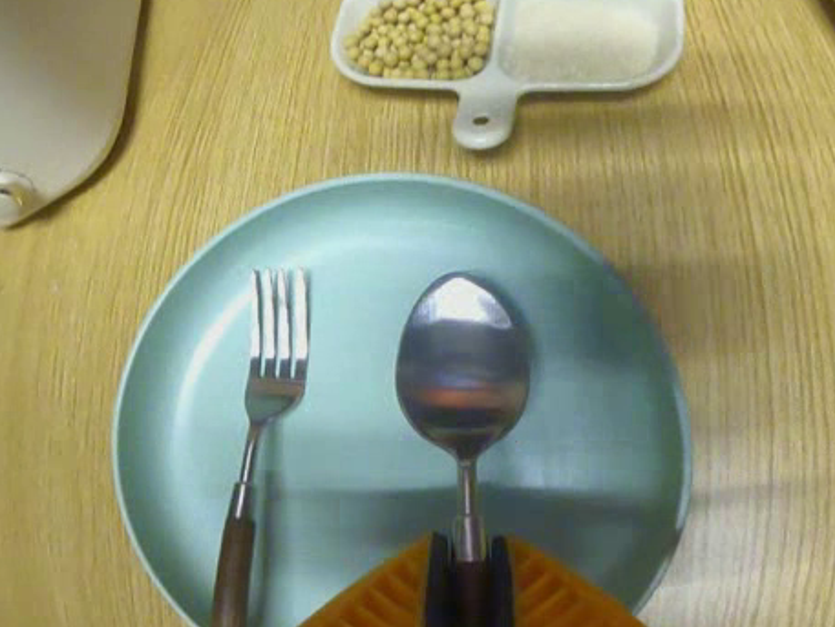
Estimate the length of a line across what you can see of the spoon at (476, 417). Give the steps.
True span ≈ 3.4 cm
Endpoints: (406, 417), (517, 417)
Apparent span = 517 - 406 = 111 px
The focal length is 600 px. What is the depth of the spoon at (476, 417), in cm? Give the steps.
Distance from the camera = focal length * true span / apparent span = 600 * 3.4 / 111 = 18.4 cm
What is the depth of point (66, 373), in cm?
24.7
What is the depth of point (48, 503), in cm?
23.1
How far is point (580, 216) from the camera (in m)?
0.225
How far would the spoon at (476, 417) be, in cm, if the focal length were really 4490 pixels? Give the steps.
Distance from the camera = focal length * true span / apparent span = 4490 * 3.4 / 111 = 137.5 cm
